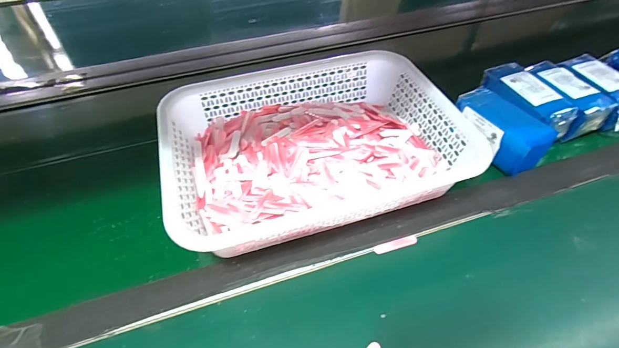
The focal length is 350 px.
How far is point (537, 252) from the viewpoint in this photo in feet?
1.29

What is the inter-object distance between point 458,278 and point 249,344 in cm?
22.6

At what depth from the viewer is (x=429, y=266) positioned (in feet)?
1.23

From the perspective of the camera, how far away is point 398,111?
533 millimetres

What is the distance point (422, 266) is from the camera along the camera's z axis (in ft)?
1.24

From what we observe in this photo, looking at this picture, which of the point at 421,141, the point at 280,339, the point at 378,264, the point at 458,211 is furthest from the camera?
the point at 421,141

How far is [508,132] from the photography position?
0.45m

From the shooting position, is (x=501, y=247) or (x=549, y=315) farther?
(x=501, y=247)

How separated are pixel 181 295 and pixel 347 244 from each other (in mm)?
187

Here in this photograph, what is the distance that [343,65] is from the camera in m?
0.53

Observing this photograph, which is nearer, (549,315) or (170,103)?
(549,315)

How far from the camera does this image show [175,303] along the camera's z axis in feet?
1.16

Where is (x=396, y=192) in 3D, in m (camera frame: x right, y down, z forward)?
(0.106, 0.023, 0.420)

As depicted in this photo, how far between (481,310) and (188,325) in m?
0.29

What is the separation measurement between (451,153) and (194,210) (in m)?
0.32

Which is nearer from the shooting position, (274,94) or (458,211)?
(458,211)

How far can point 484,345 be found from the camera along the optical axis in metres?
0.33

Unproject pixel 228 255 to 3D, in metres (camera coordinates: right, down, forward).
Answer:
(-0.089, 0.089, 0.380)

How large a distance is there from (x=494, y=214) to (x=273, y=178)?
27.7 cm

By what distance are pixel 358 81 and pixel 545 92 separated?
268 millimetres

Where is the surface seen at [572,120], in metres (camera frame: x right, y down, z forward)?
(0.369, -0.075, 0.485)

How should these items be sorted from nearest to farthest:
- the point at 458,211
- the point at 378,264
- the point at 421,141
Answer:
the point at 378,264 → the point at 458,211 → the point at 421,141

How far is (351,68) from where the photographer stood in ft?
1.75
